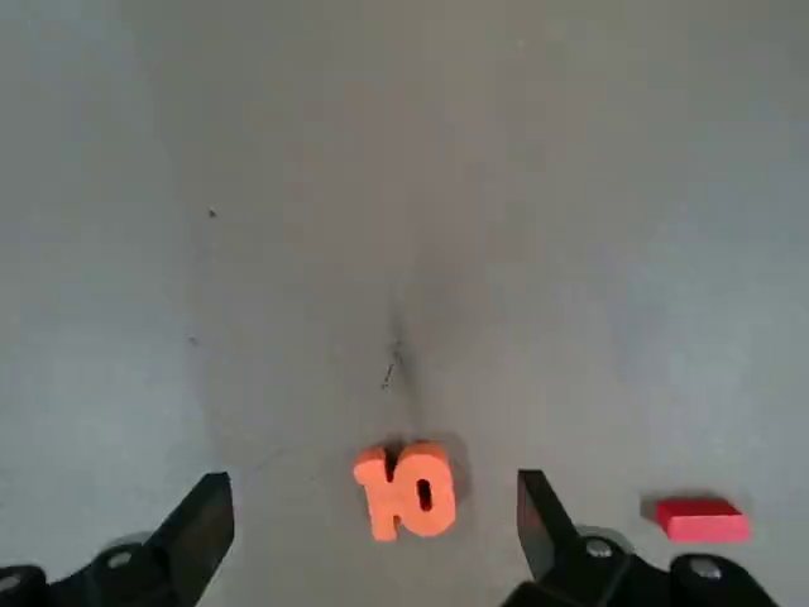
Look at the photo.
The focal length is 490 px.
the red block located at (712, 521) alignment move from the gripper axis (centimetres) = 13.4 to the right / 3.9 down
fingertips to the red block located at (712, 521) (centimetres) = 14.5
